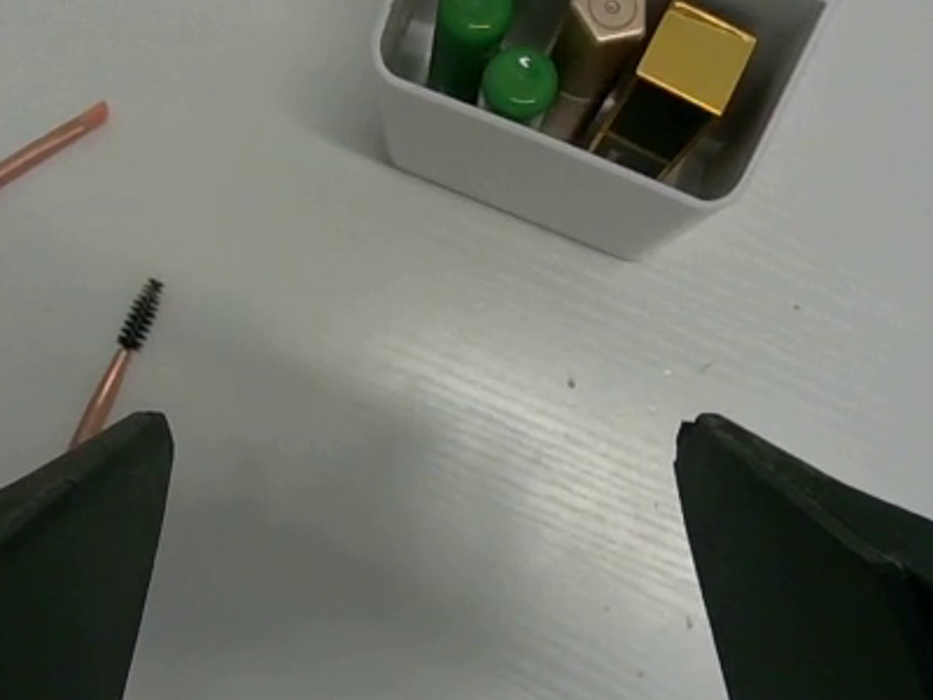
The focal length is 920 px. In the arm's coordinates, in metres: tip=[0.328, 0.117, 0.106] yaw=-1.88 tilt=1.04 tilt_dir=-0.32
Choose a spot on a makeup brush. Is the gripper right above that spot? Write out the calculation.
Makeup brush: at (138, 318)
Spot straight below the gripper: (417, 452)
Error right in the picture ≈ -0.083 m
Error up in the picture ≈ 0.040 m
Picture right, in the arm's axes = (cos(yaw), sin(yaw)) = (cos(-1.88), sin(-1.88)) = (-0.304, -0.953)
Picture up, in the arm's axes = (-sin(yaw), cos(yaw)) = (0.953, -0.304)
Move = error right × picture right + error up × picture up = -0.083 × (-0.304, -0.953) + 0.040 × (0.953, -0.304) = (0.063, 0.067) m
New position = tip + move = (0.328, 0.117) + (0.063, 0.067) = (0.391, 0.184) m
Distance to move = √(0.063² + 0.067²) = 0.092 m
Lined up (within 0.02 m)? 0.092 ≥ 0.02, so no
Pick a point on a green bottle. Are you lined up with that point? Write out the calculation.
Green bottle: at (476, 8)
Spot straight below the gripper: (417, 452)
Error right in the picture ≈ 0.014 m
Error up in the picture ≈ 0.102 m
Picture right, in the arm's axes = (cos(yaw), sin(yaw)) = (cos(-1.88), sin(-1.88)) = (-0.304, -0.953)
Picture up, in the arm's axes = (-sin(yaw), cos(yaw)) = (0.953, -0.304)
Move = error right × picture right + error up × picture up = 0.014 × (-0.304, -0.953) + 0.102 × (0.953, -0.304) = (0.093, -0.044) m
New position = tip + move = (0.328, 0.117) + (0.093, -0.044) = (0.421, 0.073) m
Distance to move = √(0.093² + (-0.044)²) = 0.103 m
Lined up (within 0.02 m)? 0.103 ≥ 0.02, so no
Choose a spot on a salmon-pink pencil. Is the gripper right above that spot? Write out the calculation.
Salmon-pink pencil: at (92, 120)
Spot straight below the gripper: (417, 452)
Error right in the picture ≈ -0.100 m
Error up in the picture ≈ 0.100 m
Picture right, in the arm's axes = (cos(yaw), sin(yaw)) = (cos(-1.88), sin(-1.88)) = (-0.304, -0.953)
Picture up, in the arm's axes = (-sin(yaw), cos(yaw)) = (0.953, -0.304)
Move = error right × picture right + error up × picture up = -0.100 × (-0.304, -0.953) + 0.100 × (0.953, -0.304) = (0.126, 0.065) m
New position = tip + move = (0.328, 0.117) + (0.126, 0.065) = (0.454, 0.182) m
Distance to move = √(0.126² + 0.065²) = 0.142 m
Lined up (within 0.02 m)? 0.142 ≥ 0.02, so no
